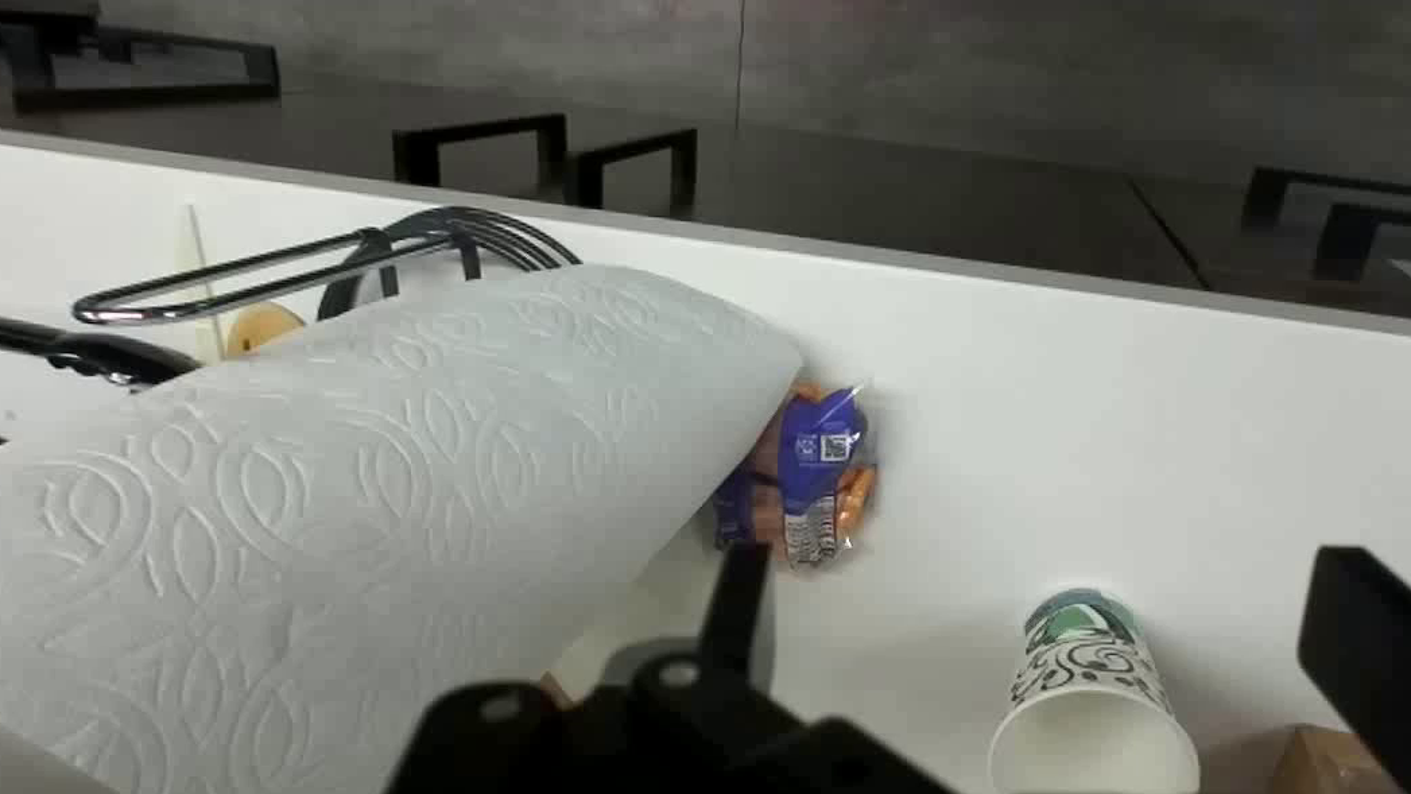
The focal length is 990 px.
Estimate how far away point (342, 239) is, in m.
0.44
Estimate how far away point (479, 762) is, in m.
0.10
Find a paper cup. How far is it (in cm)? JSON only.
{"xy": [1085, 674], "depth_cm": 42.7}
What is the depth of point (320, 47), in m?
1.40
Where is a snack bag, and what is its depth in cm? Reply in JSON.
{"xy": [817, 473], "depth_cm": 48.9}
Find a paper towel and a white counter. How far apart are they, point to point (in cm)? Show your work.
Paper towel: pixel (356, 526), depth ≈ 29.6 cm
White counter: pixel (1259, 444), depth ≈ 46.7 cm
Gap in the image plane ≈ 34.3 cm
Depth gap = 46.7 − 29.6 = 17.1 cm
Straight-line distance = √(gap in the image plane² + depth gap²) = √(34.3² + 17.1²) = 38.3 cm
